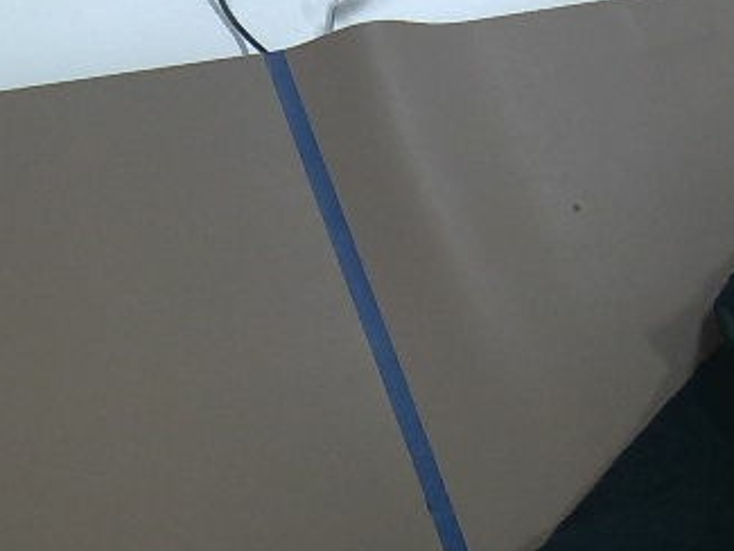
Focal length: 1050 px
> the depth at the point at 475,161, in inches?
20.4 inches.
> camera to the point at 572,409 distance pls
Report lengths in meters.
0.471 meters.
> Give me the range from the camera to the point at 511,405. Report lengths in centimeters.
46.4 centimeters.
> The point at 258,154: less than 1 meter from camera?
Yes.
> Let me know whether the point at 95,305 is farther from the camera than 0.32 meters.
Yes.
